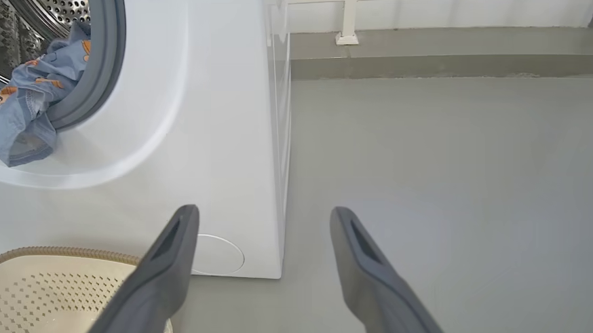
pixel <357, 258> distance to camera: 7.9 cm
farther target (pixel <463, 275>, pixel <165, 134>): pixel <463, 275>
depth at pixel <425, 266>: 56.9 cm
pixel <578, 64> distance to camera: 98.8 cm
distance camera to pixel <416, 178>: 72.1 cm
distance from camera to pixel <369, 10>: 108.6 cm
